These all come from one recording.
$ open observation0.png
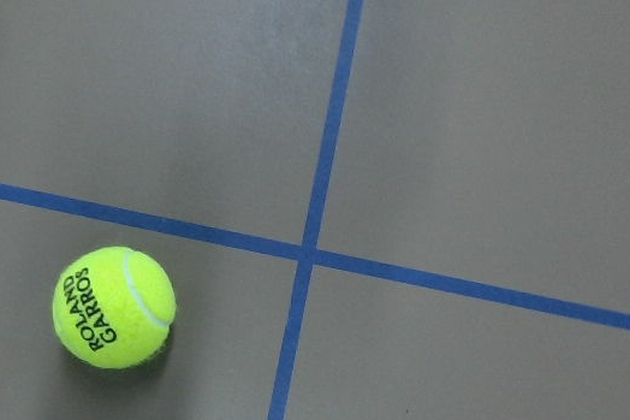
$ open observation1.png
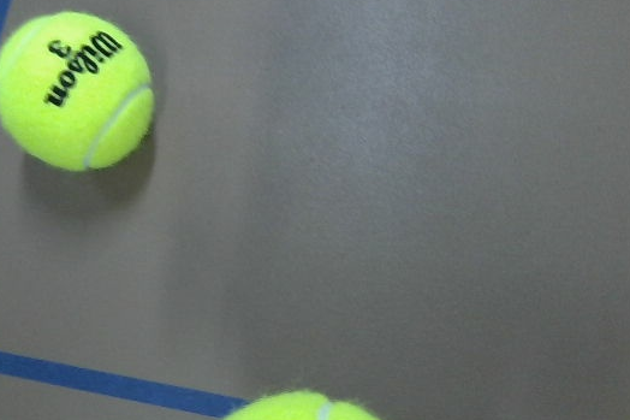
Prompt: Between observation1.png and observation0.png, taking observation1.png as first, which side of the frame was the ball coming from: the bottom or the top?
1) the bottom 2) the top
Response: 2) the top

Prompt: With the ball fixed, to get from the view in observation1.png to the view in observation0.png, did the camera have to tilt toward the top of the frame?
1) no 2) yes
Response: 2) yes

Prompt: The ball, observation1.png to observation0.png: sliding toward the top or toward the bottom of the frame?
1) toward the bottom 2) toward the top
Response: 1) toward the bottom

